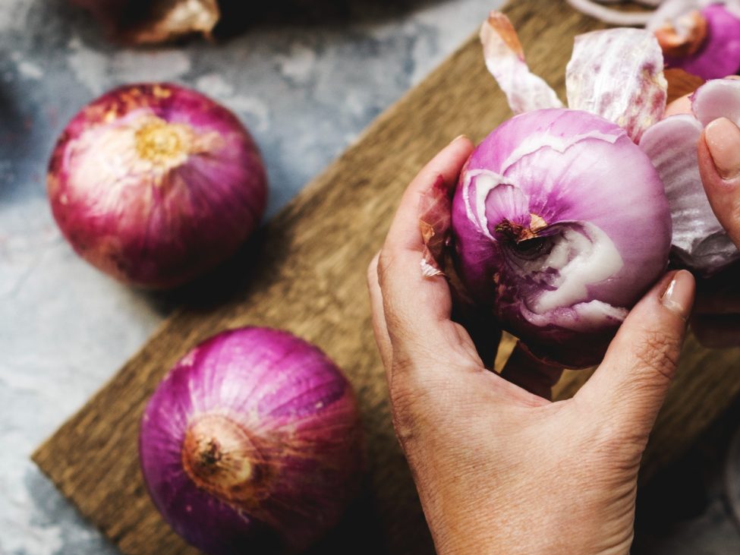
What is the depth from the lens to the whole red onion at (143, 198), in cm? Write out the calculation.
Opposite edges: (46, 185), (268, 185)
Real size parallel to the image plane: about 8.2 cm
Apparent size = 268 - 46 = 222 px
Focal length: about 1360 px
Depth = focal length * real size / apparent size = 1360 * 8.2 / 222 = 50.2 cm
